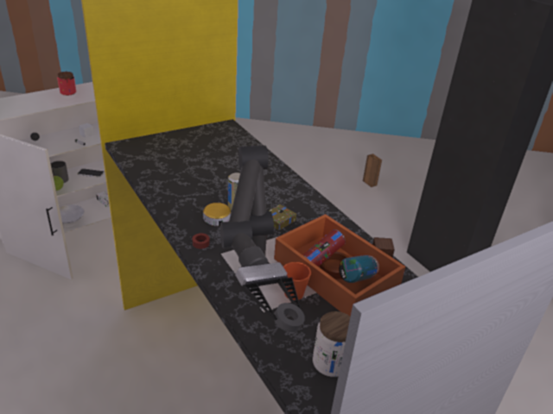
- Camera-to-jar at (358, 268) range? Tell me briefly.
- It's roughly 1.34 m from the lens.
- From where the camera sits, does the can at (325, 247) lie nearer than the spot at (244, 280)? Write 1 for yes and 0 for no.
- 0
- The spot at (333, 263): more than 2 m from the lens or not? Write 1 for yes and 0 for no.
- 0
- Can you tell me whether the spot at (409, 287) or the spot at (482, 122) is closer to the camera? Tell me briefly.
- The spot at (409, 287) is the nearer one.
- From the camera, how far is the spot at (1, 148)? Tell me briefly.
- Roughly 2.38 m from the viewpoint.
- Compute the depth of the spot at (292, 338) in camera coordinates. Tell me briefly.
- The depth is 1.27 m.
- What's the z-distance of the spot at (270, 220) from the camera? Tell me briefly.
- The camera is 1.32 m from the spot at (270, 220).
